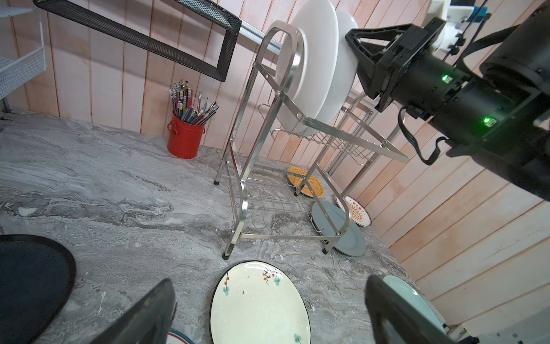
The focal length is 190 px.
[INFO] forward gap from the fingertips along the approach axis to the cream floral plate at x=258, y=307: 0.17 m
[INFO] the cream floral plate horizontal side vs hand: Left
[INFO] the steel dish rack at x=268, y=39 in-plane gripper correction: 0.00 m to the right and 0.15 m up
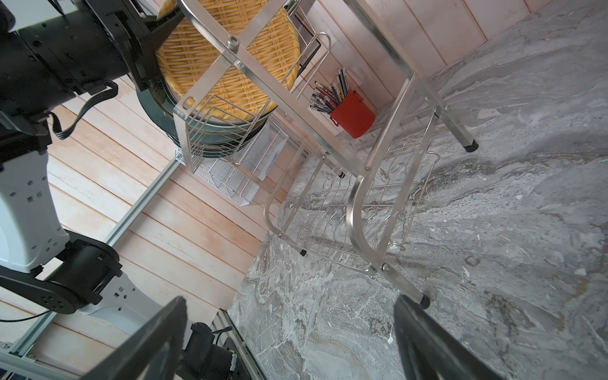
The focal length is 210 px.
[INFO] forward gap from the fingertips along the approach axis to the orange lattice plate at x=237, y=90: 0.25 m
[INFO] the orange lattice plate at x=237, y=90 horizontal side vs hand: Left
